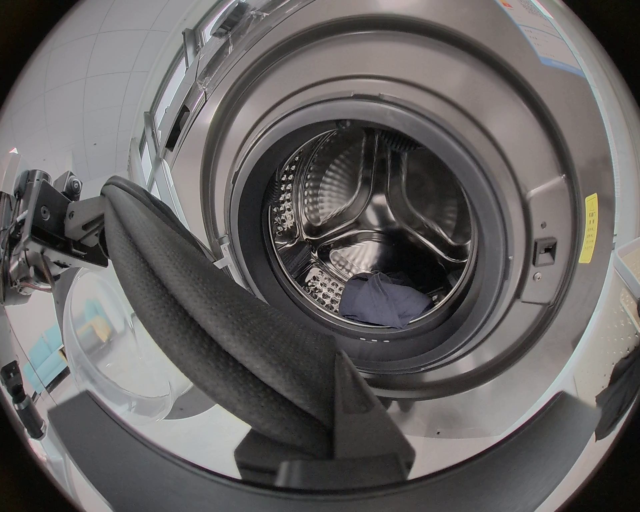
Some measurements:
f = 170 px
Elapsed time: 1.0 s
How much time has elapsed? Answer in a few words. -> 1.0 s
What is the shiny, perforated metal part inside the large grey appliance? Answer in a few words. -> A washing machine drum
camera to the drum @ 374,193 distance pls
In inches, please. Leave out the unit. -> 15.0
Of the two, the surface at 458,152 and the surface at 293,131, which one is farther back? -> surface at 293,131
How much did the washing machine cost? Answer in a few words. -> Can't tell from the photo
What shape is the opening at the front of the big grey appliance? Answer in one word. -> Round
